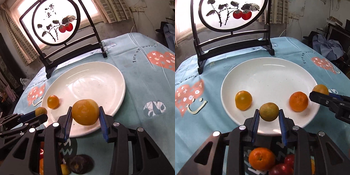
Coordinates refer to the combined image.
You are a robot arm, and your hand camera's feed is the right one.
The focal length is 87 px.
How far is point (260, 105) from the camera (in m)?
0.199
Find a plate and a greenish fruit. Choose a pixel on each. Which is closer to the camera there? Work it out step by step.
Plate: at (268, 70), depth ≈ 28.6 cm
Greenish fruit: at (268, 111), depth ≈ 10.7 cm
Depths: 10.7 < 28.6
Answer: greenish fruit
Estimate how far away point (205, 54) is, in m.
0.297
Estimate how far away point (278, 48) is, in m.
0.430
